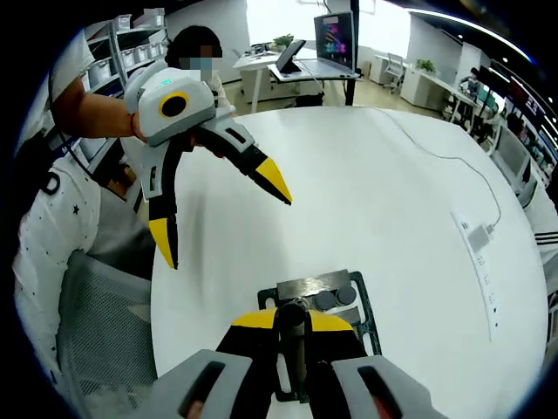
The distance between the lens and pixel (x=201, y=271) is 0.241 meters.
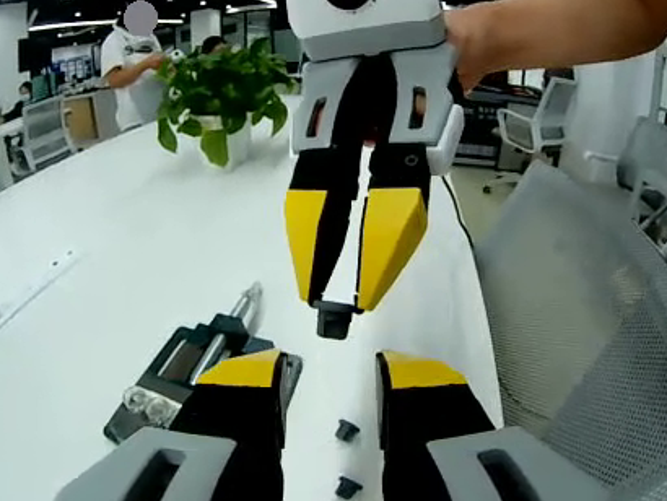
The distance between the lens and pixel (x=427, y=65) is 0.142 meters.
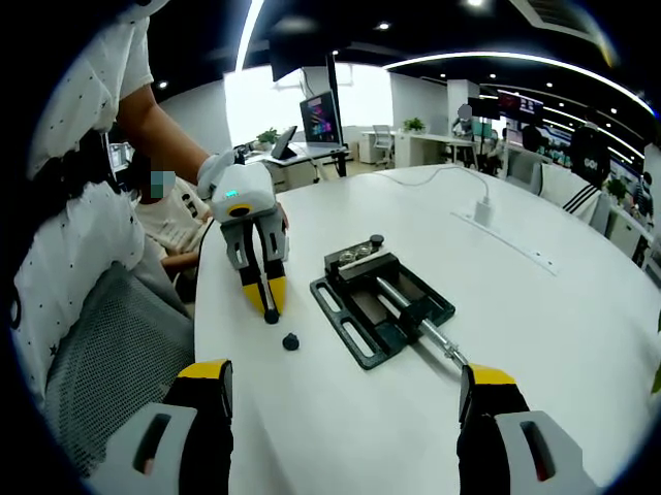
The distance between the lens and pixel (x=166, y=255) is 0.691 meters.
